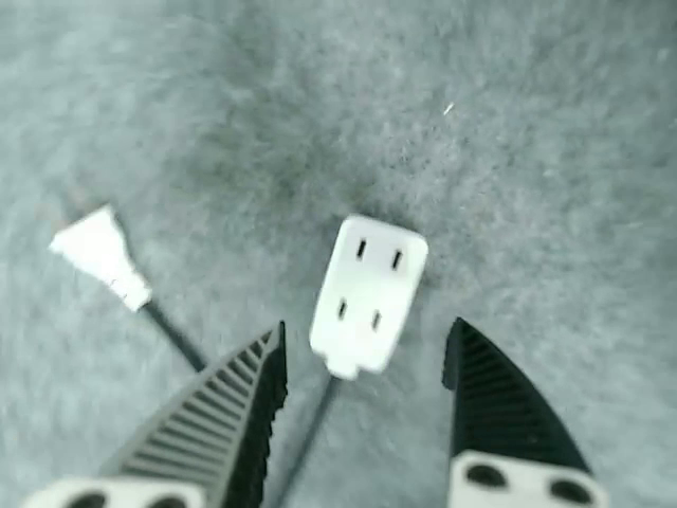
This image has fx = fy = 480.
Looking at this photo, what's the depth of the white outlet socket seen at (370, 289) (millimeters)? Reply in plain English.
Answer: The camera is separated from the white outlet socket seen at (370, 289) by 159 millimeters.
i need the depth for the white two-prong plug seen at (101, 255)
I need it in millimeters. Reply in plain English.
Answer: The white two-prong plug seen at (101, 255) is at a depth of 187 millimeters.
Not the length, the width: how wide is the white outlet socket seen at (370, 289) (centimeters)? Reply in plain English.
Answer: From the image, the width of the white outlet socket seen at (370, 289) is estimated at 3.0 centimeters.
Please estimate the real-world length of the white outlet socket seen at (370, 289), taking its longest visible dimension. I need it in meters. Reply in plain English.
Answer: In the real world, the longest dimension of the white outlet socket seen at (370, 289) is about 0.058 meters.
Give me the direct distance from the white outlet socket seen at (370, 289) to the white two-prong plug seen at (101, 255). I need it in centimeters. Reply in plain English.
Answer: Between the white outlet socket seen at (370, 289) and the white two-prong plug seen at (101, 255), the distance is 10.8 centimeters.
